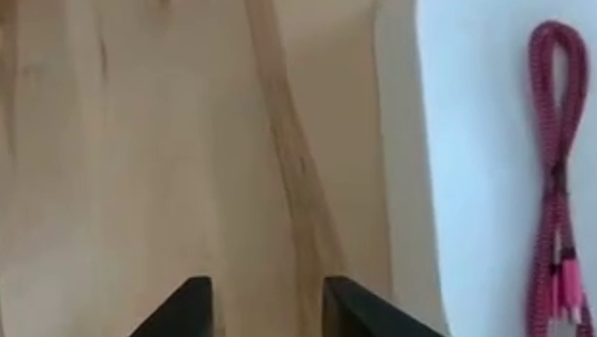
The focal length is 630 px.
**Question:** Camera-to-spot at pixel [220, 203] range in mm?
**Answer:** 258

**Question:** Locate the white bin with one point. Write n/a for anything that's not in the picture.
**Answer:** [418, 74]

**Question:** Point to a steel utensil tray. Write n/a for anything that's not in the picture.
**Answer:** n/a

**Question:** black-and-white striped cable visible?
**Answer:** No

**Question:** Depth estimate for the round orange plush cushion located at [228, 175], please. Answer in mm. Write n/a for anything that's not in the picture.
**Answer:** n/a

